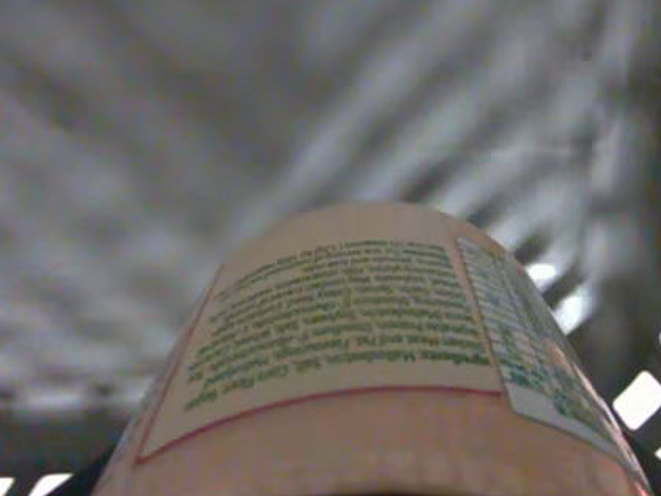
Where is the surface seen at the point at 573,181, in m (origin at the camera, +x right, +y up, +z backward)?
(0.076, 0.021, -0.153)

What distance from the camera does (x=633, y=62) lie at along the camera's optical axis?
136 millimetres

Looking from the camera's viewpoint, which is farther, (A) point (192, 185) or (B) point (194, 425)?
(A) point (192, 185)

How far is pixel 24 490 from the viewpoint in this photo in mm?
182

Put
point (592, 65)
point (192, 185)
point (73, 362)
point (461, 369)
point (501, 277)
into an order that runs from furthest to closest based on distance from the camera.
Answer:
point (73, 362) → point (192, 185) → point (592, 65) → point (501, 277) → point (461, 369)

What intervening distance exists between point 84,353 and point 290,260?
0.453 feet

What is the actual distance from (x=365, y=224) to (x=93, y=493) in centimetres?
5.4

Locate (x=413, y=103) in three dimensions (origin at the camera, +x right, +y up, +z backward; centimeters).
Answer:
(2.5, 4.3, -14.9)

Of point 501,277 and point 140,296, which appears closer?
point 501,277

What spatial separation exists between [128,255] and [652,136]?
0.17 metres

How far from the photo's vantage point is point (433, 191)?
0.16 m

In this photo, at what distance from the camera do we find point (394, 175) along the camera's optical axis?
0.517 ft

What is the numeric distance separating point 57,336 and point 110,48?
0.10 meters

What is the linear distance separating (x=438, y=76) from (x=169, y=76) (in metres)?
0.08

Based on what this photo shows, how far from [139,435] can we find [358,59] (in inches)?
4.49

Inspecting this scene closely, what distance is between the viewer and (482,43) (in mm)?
140

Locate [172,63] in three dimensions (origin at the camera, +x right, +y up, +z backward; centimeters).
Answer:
(-4.5, 5.3, -15.1)

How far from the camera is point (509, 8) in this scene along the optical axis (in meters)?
0.14

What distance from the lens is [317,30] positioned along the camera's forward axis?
14.4 centimetres

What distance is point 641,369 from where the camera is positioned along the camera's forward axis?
0.511ft

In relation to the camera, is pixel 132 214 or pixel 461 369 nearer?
pixel 461 369

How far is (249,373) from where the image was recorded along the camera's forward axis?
6.7 cm

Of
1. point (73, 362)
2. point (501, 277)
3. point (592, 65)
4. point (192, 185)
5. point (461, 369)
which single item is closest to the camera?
point (461, 369)
